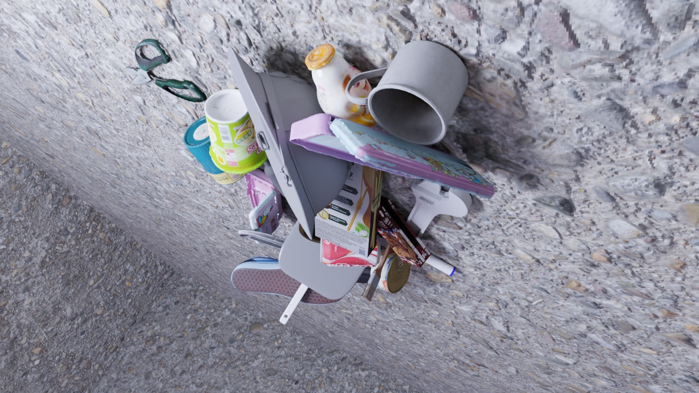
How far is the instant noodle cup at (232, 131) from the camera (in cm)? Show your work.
Edges: (213, 93), (246, 173)
Real span parallel to the image plane: about 13.5 cm
Span in pixels = sqrt((246 - 213)^2 + (173 - 93)^2) = 87 px
Focal length: about 500 px
Depth = focal length * real span / span in pixels = 500 * 13.5 / 87 = 77.6 cm
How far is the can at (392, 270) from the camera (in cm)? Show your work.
Edges: (395, 253), (380, 289)
Real span parallel to the image plane: about 7.7 cm
Span in pixels = sqrt((395 - 380)^2 + (289 - 253)^2) = 39 px
Depth = focal length * real span / span in pixels = 500 * 7.7 / 39 = 98.7 cm
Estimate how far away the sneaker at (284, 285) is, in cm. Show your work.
Edges: (231, 280), (337, 300)
Real span parallel to the image plane: about 23.0 cm
Span in pixels = sqrt((337 - 231)^2 + (300 - 280)^2) = 108 px
Depth = focal length * real span / span in pixels = 500 * 23.0 / 108 = 106.5 cm
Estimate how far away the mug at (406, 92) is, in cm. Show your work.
Edges: (348, 83), (446, 131)
Real span parallel to the image plane: about 11.1 cm
Span in pixels = sqrt((446 - 348)^2 + (131 - 83)^2) = 109 px
Depth = focal length * real span / span in pixels = 500 * 11.1 / 109 = 50.9 cm
